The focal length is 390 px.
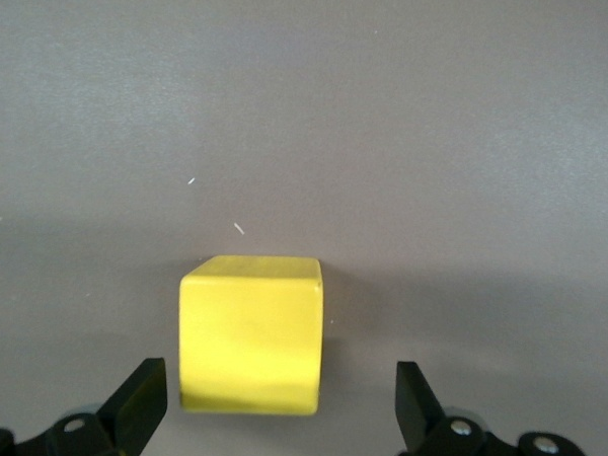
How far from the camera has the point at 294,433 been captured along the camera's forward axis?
0.619 ft

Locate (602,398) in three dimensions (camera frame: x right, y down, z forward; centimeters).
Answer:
(14.5, 8.3, 18.6)

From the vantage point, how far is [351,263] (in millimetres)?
181

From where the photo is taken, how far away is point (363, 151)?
0.176 meters

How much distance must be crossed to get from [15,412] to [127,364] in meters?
0.060

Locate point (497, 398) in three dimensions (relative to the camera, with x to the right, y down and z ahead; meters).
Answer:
(0.093, 0.083, 0.186)

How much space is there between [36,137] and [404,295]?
18.2cm

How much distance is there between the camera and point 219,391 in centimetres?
13.7

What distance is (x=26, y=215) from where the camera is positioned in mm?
180

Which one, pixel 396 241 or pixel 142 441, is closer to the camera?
pixel 142 441

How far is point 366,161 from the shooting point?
0.579 feet

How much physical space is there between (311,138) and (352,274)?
0.212 ft

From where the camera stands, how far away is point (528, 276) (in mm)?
181

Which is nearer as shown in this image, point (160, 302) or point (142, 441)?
point (142, 441)

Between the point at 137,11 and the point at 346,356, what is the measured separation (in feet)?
0.596

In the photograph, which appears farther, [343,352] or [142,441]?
[343,352]

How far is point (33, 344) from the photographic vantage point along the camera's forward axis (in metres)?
0.186

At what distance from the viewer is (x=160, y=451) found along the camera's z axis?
19.0 centimetres

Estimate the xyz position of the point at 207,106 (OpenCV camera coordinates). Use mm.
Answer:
(-43, -54, 175)

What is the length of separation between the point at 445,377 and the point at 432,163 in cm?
10.2

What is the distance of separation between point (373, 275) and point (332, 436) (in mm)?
82
